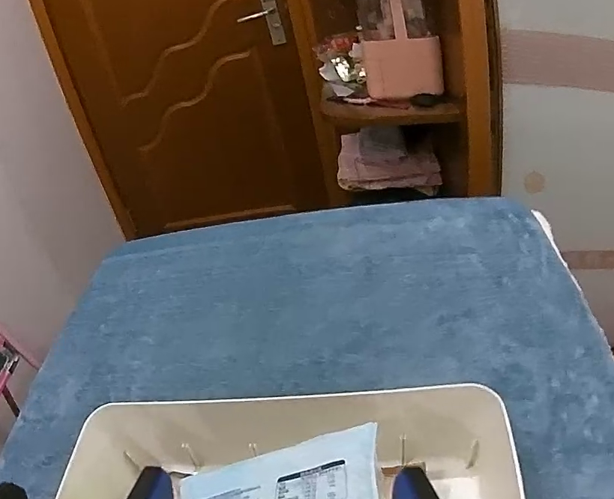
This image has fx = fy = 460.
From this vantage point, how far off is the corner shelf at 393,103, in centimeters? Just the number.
99.5
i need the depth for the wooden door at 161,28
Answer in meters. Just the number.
1.361
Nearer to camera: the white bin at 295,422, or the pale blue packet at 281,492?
pale blue packet
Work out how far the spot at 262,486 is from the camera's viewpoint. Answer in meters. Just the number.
0.242
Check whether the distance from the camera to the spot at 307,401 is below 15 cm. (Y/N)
N
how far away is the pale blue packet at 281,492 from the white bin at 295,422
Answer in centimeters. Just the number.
7.9
